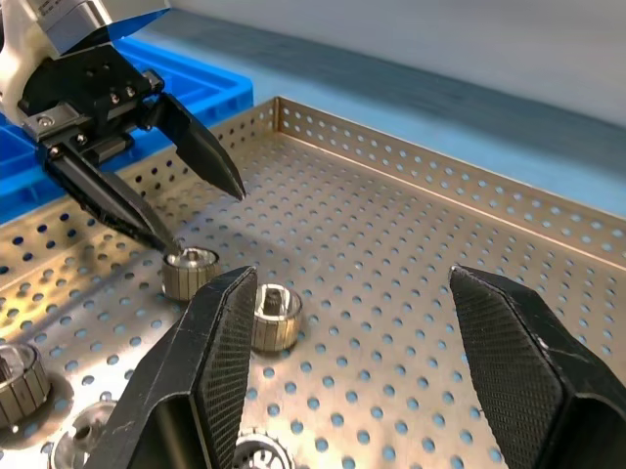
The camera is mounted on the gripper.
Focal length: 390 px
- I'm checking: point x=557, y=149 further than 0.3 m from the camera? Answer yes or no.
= yes
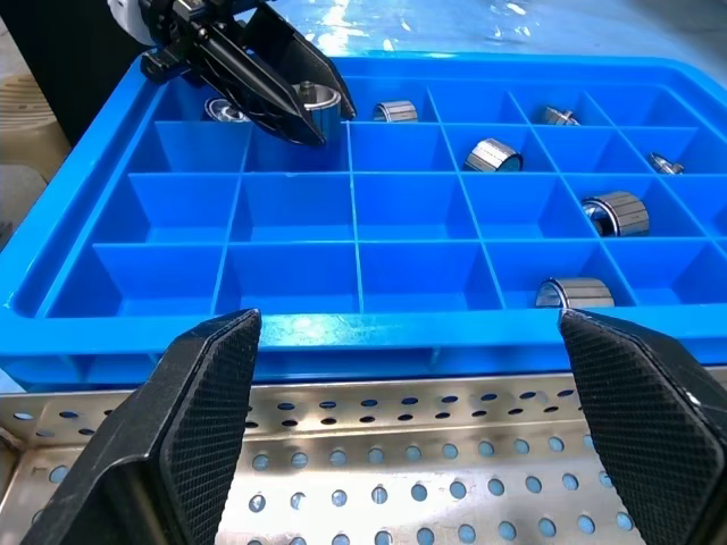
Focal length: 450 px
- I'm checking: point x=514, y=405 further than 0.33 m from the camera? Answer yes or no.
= no
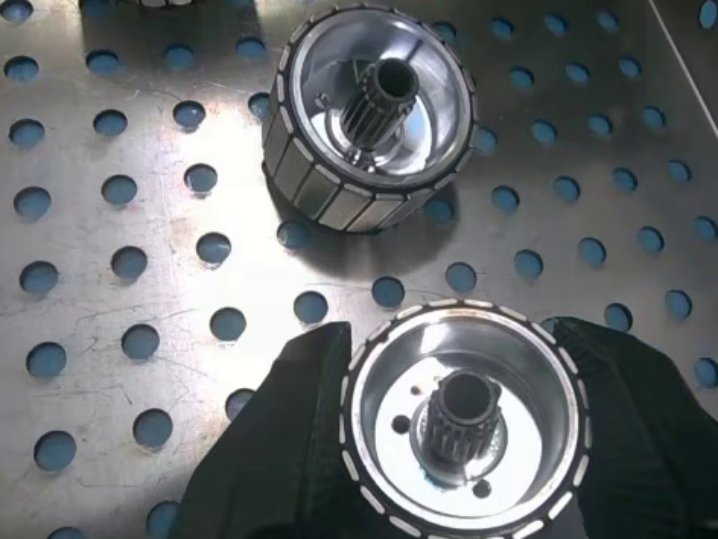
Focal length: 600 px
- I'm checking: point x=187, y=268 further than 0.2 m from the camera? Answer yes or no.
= no
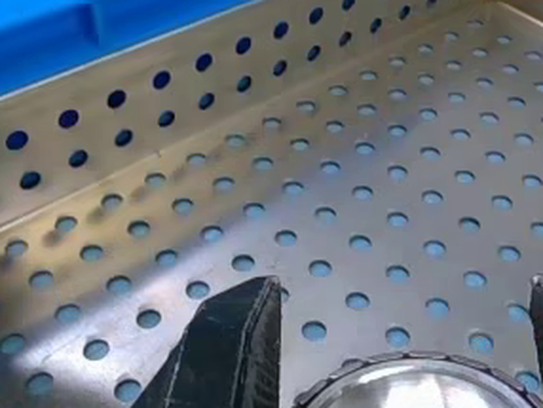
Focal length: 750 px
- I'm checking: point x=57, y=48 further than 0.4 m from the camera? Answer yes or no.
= no
